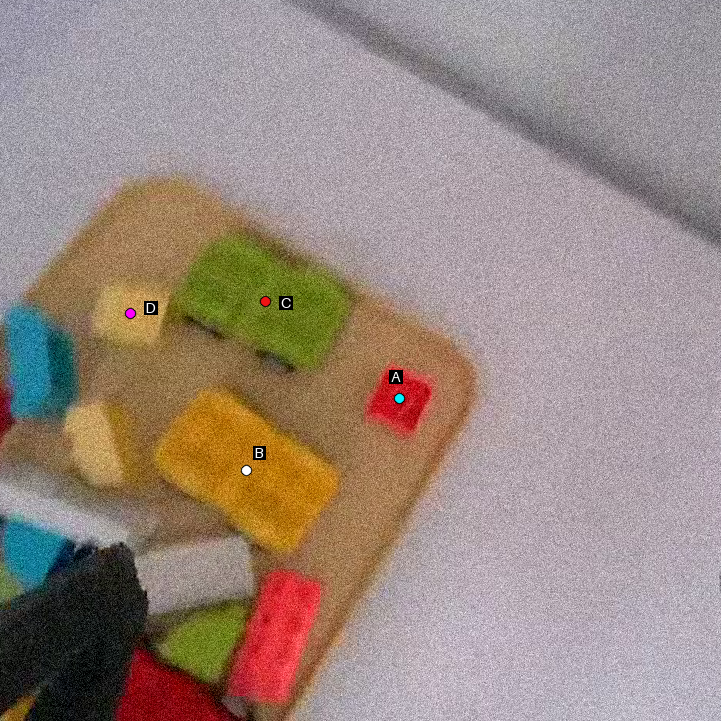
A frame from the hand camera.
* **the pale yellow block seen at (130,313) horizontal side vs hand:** left
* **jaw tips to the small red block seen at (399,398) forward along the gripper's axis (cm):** 25
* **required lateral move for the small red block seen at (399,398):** left
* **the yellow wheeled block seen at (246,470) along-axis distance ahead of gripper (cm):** 21
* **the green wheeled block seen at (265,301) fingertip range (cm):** 31
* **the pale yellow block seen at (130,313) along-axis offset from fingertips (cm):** 27
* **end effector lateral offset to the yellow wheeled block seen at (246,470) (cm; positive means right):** -11
